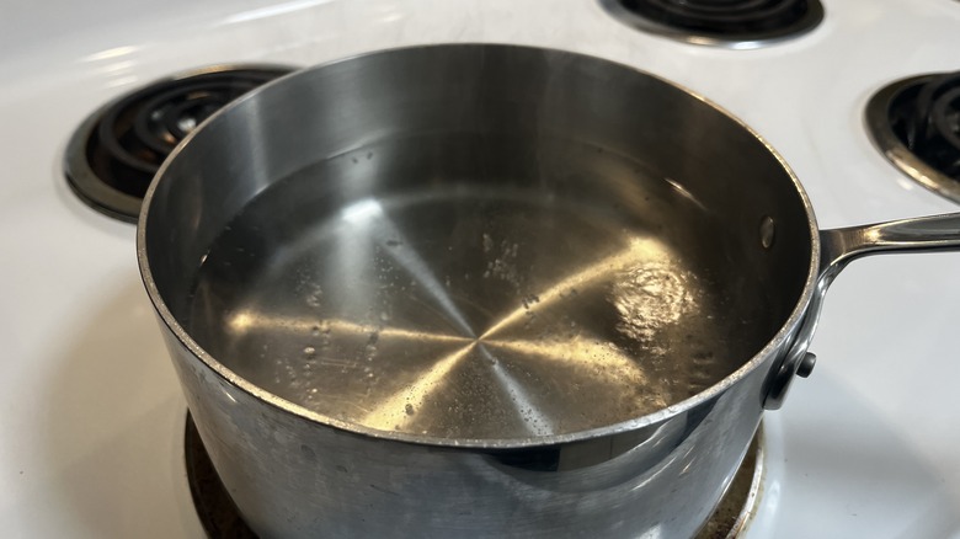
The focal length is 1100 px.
Measure the burner drip pan @ (148, 132) to the pot rim @ (476, 442), straight line. I need it in cm. Digits only.
24.8
What is the length of the pot rim at its widest or tallest, whichever is longer in cm? Digits only.
16.9
I'd like the distance from the camera to the burner drip pan @ (148, 132). I need it in cm. Digits only.
44.8
